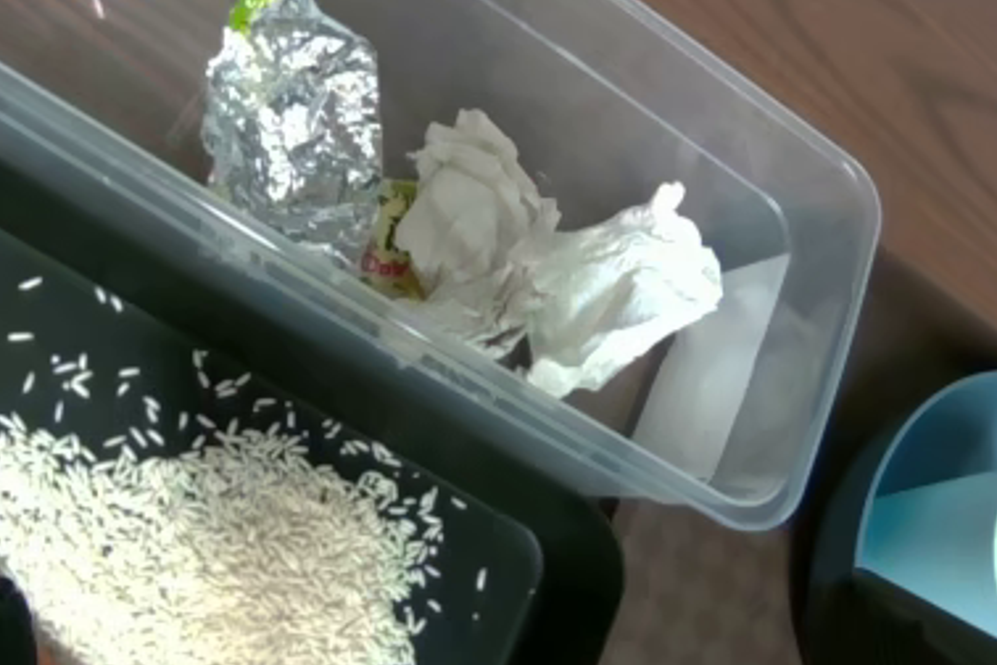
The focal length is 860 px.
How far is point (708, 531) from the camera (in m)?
0.340
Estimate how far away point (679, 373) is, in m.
0.325
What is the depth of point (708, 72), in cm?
27.2
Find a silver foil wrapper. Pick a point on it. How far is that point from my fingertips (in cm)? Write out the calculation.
Where the fingertips would meet: pixel (406, 619), depth ~ 9.5 cm
Silver foil wrapper: pixel (294, 72), depth ~ 28.5 cm
Forward = object depth - fingertip depth = 28.5 - 9.5 = 19.0 cm
Right of the fingertips ~ -3.9 cm
Down from the fingertips ~ -11.5 cm
Total distance = sqrt(forward**2 + right**2 + down**2) = sqrt(19.0**2 + (-3.9)**2 + (-11.5)**2) = 22.5 cm
